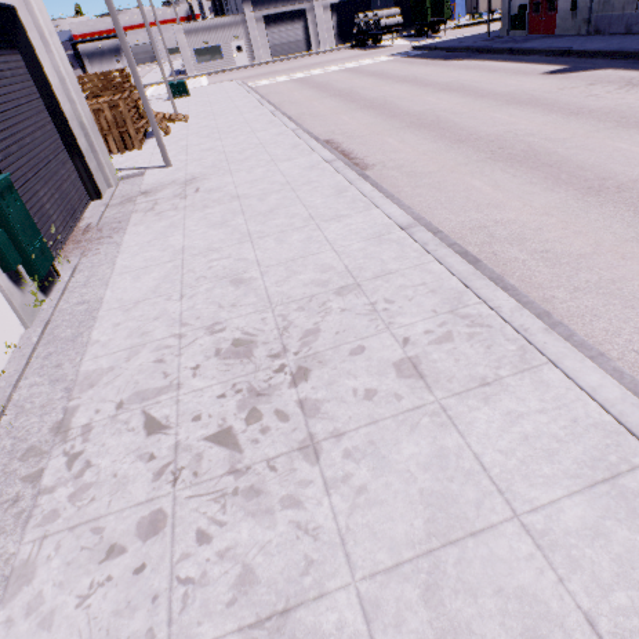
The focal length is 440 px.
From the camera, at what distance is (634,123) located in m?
10.8

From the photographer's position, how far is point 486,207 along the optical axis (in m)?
8.18

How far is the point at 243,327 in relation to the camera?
231 inches

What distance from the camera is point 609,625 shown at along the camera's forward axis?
259cm

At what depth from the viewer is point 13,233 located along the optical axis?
7053 millimetres

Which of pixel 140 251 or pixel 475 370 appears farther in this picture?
pixel 140 251

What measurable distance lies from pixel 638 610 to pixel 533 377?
2.00 metres

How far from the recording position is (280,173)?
11462 mm

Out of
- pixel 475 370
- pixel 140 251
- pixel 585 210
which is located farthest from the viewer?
pixel 140 251

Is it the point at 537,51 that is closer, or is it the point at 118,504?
the point at 118,504

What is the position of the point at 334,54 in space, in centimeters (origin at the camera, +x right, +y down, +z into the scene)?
(172, -2848, 4594)

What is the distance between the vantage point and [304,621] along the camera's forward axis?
2.96m

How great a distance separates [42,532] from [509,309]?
5.07 meters

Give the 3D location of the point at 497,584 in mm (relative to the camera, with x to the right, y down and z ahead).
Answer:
(1164, 1710, 2886)

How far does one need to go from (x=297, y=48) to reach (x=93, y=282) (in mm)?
53992

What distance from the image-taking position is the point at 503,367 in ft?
14.4

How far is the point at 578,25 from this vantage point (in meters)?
25.2

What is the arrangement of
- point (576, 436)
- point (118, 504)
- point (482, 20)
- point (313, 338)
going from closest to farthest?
point (576, 436), point (118, 504), point (313, 338), point (482, 20)

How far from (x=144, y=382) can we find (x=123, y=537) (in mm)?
1936

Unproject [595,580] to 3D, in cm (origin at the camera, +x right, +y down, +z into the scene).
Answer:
(176, 165, 278)

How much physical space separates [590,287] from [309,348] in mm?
3777

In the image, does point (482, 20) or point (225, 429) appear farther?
point (482, 20)

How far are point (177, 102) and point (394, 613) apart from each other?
3196 cm
